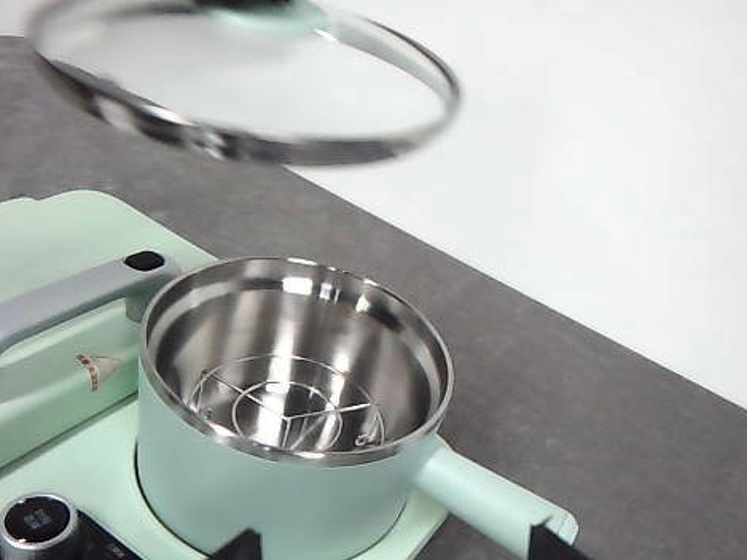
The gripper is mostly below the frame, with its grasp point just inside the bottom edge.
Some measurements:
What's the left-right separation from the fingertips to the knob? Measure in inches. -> Left: 6.3 inches.
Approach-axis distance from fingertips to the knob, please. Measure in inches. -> 6.8 inches.
